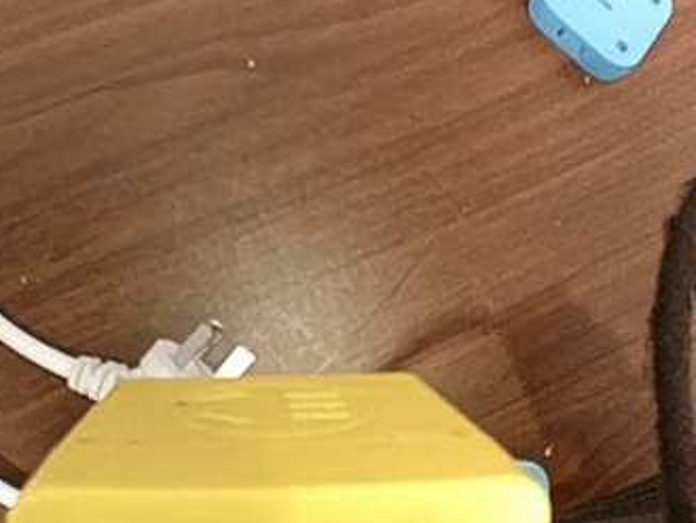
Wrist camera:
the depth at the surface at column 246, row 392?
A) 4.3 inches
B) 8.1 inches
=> A
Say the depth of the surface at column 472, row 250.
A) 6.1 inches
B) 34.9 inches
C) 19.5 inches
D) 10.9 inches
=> D
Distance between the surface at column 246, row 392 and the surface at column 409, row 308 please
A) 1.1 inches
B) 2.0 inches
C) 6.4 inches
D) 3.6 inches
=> C
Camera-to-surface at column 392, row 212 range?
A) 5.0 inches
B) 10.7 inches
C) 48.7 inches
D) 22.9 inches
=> B
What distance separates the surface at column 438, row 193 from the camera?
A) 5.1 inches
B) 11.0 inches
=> B
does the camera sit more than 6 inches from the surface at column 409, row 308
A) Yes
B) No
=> A
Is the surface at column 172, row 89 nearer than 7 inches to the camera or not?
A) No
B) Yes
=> A
